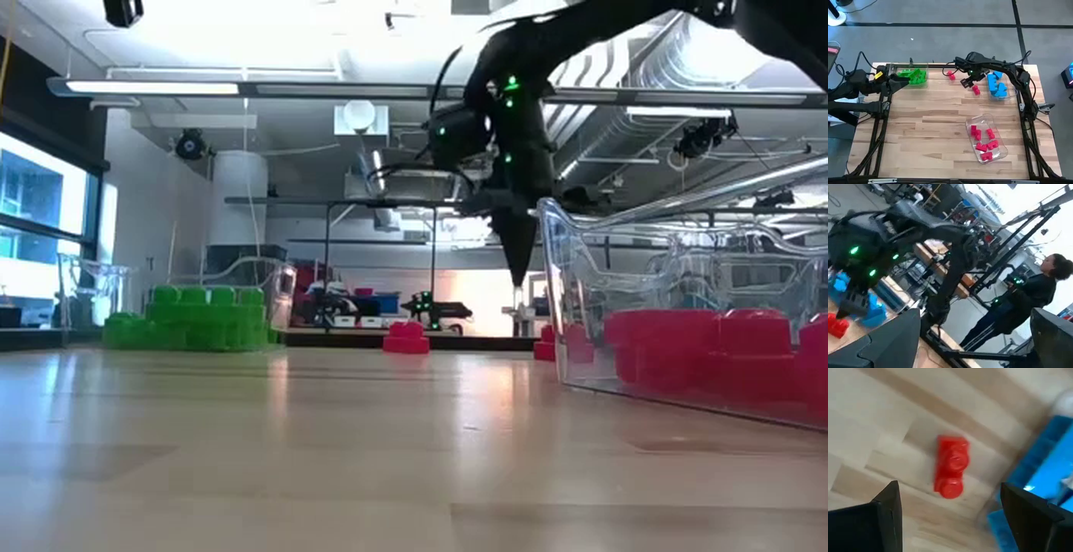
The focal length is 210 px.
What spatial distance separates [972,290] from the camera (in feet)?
6.595

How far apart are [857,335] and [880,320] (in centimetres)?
7.7

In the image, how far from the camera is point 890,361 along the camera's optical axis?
69 millimetres

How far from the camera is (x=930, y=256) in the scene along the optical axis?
6.105 ft

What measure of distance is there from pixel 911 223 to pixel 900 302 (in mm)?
507

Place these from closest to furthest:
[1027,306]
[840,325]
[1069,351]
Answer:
[1069,351] < [840,325] < [1027,306]

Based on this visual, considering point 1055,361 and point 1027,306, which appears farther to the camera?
point 1027,306

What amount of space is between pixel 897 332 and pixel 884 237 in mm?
343

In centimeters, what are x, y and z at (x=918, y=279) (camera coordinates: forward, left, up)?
(291.6, 42.7, -5.0)

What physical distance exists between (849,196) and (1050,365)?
15.889 ft

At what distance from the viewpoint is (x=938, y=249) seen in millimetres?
2193

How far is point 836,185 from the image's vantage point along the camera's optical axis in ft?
13.431

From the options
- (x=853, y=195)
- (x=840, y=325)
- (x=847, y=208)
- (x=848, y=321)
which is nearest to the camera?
(x=840, y=325)

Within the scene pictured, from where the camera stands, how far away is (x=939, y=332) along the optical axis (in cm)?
87.3

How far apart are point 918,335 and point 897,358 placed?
0.025 metres

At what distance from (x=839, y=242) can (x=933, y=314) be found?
469mm

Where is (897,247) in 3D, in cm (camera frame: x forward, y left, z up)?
(40.7, 9.9, 5.4)

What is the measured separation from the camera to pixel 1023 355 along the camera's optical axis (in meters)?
0.756

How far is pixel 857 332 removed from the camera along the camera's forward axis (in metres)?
0.594

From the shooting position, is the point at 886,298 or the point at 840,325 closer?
the point at 840,325

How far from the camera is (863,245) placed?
0.392m

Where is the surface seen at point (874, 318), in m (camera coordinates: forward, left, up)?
(0.626, 0.223, -0.126)

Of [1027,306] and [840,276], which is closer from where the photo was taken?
[840,276]
